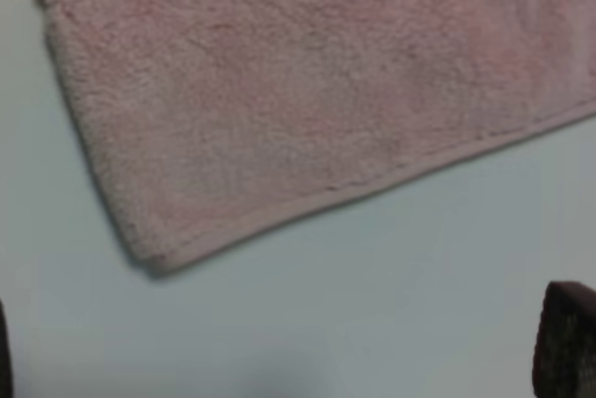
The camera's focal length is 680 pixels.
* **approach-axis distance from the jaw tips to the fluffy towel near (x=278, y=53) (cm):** 9.7
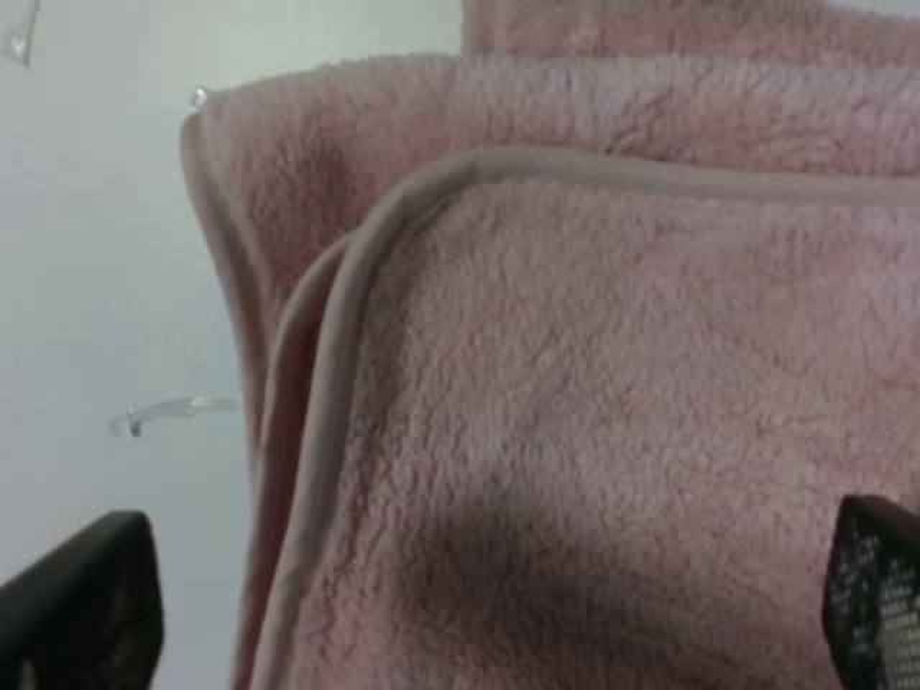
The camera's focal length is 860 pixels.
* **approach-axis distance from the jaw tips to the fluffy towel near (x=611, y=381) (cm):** 5.2
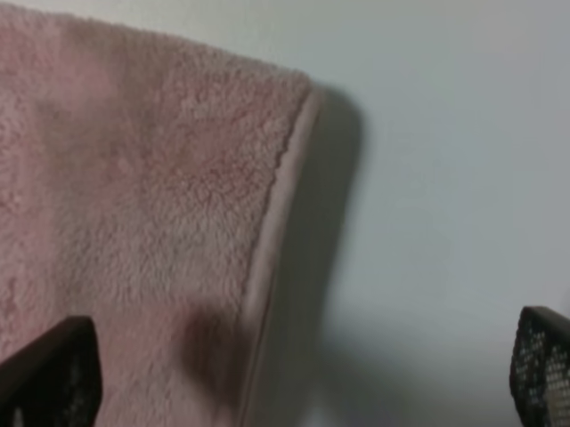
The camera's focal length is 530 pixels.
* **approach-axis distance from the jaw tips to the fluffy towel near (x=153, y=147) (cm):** 4.1
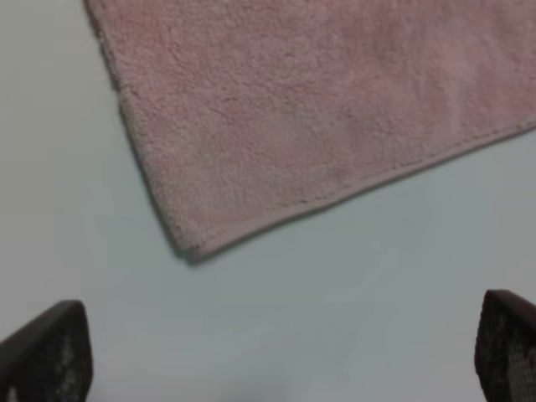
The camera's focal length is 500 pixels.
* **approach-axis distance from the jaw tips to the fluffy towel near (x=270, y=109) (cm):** 13.4
